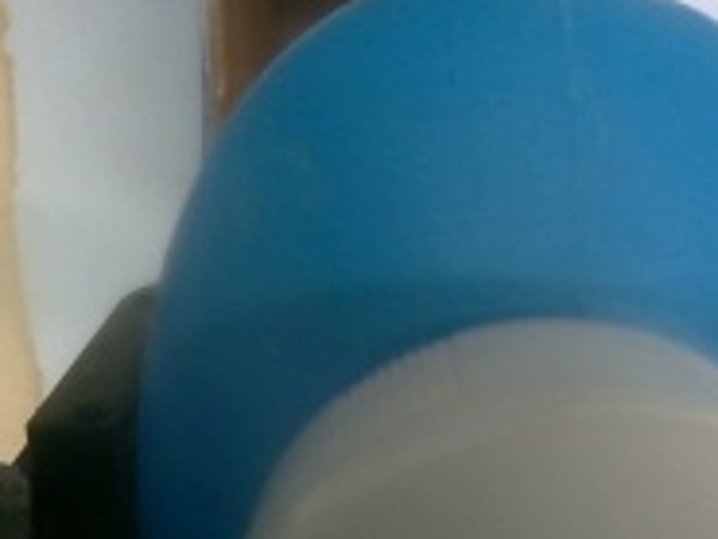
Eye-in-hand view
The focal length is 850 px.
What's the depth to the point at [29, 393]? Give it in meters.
Approx. 0.48 meters
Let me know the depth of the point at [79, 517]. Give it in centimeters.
Approx. 9 centimeters
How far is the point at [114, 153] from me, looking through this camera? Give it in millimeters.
Approx. 432 millimeters
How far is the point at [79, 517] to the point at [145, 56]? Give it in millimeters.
Approx. 363 millimeters
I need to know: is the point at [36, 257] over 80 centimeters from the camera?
Nope
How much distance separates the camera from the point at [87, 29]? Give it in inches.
Approx. 16 inches
